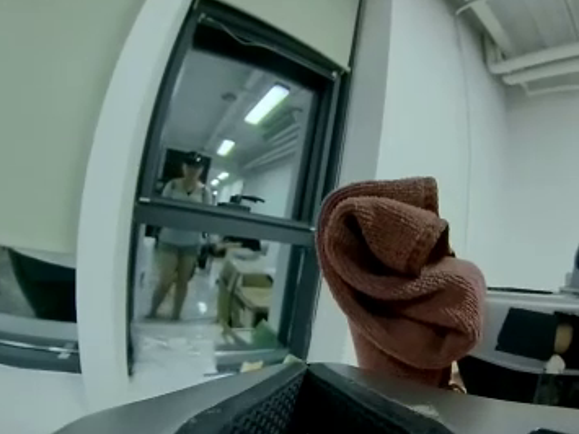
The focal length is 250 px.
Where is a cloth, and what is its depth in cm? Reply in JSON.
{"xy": [410, 301], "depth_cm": 8.0}
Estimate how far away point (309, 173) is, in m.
1.123
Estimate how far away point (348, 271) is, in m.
0.086
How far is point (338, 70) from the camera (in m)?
1.025
